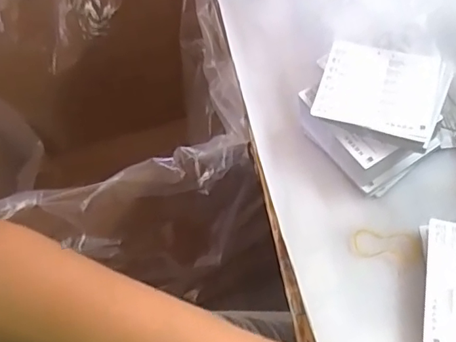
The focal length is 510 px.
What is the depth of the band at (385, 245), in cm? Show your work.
Edge pixels: (348, 243), (422, 249)
Real size ≈ 6.2 cm
Size in pixels = sqrt((422 - 348)^2 + (249 - 243)^2) = 74 px
Distance = focal length * real size / size in pixels = 510 * 6.2 / 74 = 42.7 cm
